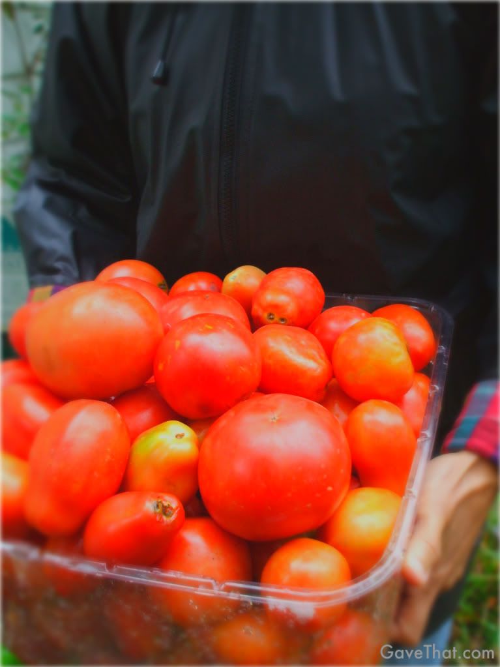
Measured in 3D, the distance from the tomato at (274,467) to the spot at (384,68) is 11 in.
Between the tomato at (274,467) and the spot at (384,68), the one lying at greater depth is the spot at (384,68).
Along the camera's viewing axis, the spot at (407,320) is 23 in out.
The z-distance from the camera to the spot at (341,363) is 20 in.
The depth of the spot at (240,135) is 23 in.
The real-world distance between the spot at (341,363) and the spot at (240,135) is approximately 7 in.
